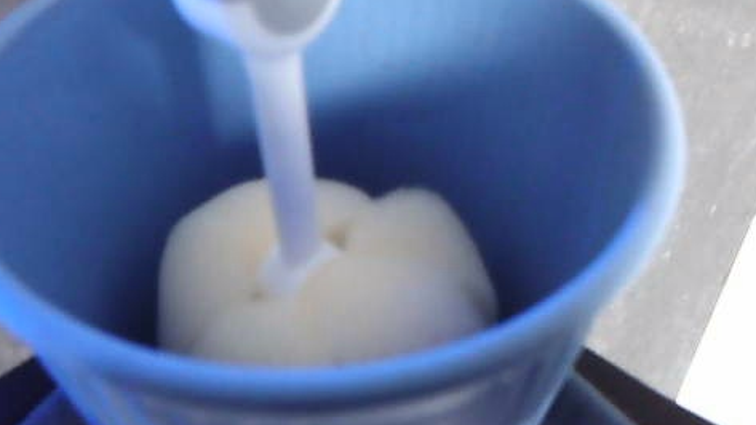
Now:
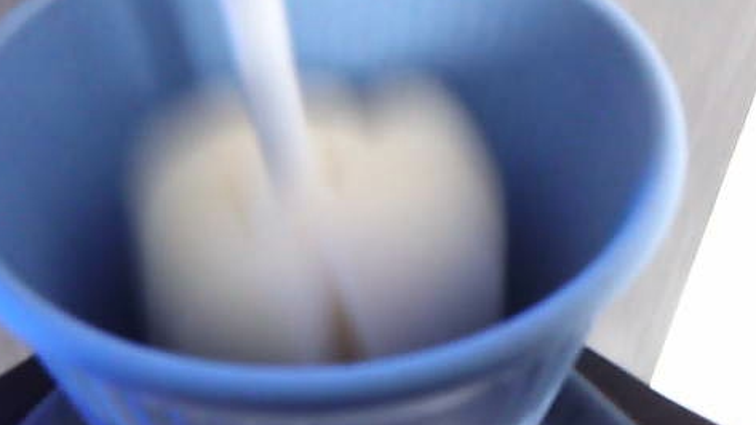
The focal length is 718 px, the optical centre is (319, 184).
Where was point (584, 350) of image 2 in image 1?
on the gripper
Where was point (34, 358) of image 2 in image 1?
on the gripper
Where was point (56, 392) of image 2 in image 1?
on the gripper
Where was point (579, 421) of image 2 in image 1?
on the gripper
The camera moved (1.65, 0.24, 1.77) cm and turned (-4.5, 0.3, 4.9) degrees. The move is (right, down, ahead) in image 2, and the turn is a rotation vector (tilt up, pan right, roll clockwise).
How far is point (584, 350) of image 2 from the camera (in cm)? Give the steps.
In image 1: it moves with the camera, so can't triangulate
Depth ~ 11.4 cm
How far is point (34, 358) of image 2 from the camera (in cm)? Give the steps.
In image 1: it moves with the camera, so can't triangulate
Depth ~ 10.6 cm
